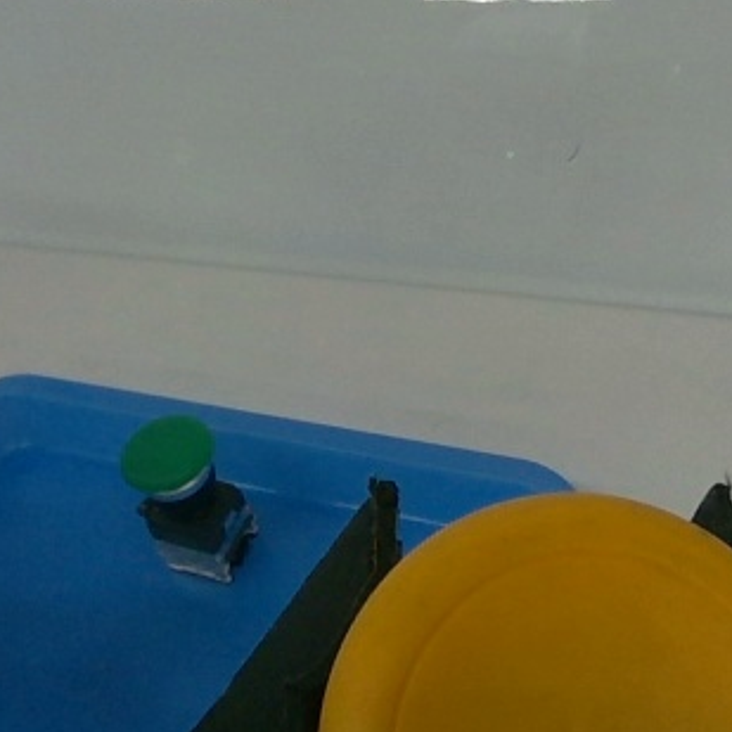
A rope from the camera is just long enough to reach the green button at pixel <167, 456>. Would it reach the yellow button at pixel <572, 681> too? yes
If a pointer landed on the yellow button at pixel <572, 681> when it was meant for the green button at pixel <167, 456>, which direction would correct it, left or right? left
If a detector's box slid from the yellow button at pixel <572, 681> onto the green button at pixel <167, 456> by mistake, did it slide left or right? left
